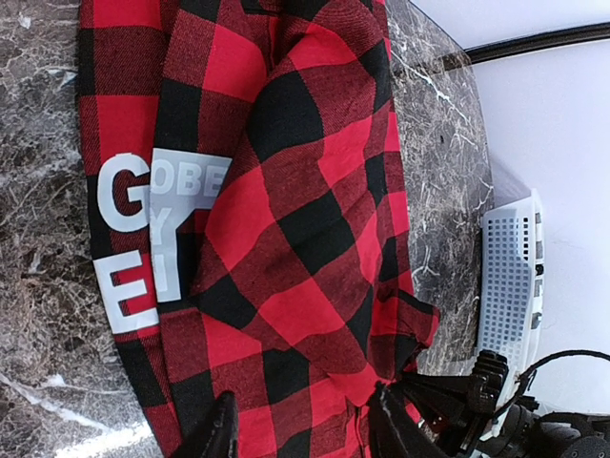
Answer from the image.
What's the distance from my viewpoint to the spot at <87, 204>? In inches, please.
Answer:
That's 5 inches.
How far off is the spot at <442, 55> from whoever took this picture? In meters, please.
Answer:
It's 0.45 meters away.
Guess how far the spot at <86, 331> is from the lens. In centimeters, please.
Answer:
The spot at <86, 331> sits about 13 centimeters away.
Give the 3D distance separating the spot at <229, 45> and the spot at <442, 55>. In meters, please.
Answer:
Roughly 0.45 meters in a straight line.
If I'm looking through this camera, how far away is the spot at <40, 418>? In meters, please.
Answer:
Roughly 0.10 meters from the viewpoint.
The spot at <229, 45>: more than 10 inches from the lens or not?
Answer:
No.
